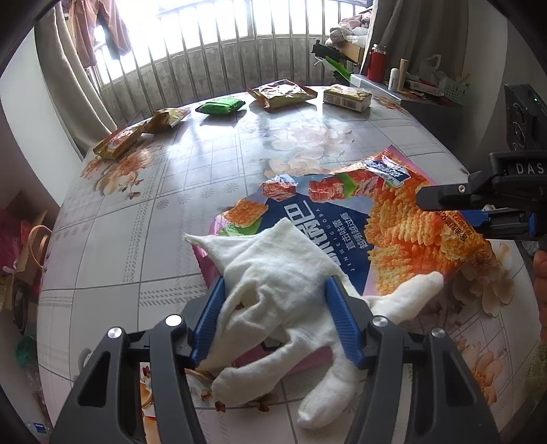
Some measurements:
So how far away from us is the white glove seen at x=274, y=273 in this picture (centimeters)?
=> about 10.4 centimeters
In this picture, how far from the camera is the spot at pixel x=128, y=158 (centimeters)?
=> about 25.8 centimeters
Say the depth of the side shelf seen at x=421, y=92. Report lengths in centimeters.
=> about 59.7 centimeters
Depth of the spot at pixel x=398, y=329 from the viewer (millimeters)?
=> about 66 millimeters
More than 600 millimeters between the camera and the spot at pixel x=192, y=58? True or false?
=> true
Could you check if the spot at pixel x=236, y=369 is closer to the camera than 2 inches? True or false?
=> false
